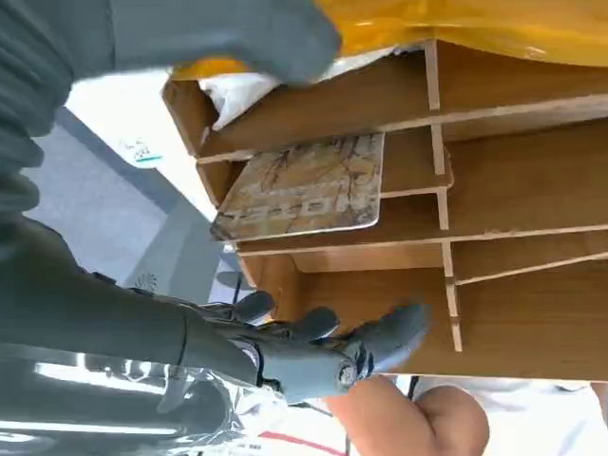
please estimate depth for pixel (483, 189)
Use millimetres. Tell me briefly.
Measured from the camera, pixel (483, 189) is 172 mm away.
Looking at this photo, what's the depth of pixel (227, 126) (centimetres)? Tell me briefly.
From where the picture was taken, pixel (227, 126) is about 17.7 cm away.
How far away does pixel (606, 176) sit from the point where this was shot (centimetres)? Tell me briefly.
Along the camera's viewing axis, pixel (606, 176) is 15.7 cm out.
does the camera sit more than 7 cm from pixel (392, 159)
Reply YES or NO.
YES
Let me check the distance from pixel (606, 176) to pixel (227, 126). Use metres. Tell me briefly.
A straight line from pixel (606, 176) to pixel (227, 126) would be 0.154 m long.
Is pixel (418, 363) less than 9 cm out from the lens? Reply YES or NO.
NO
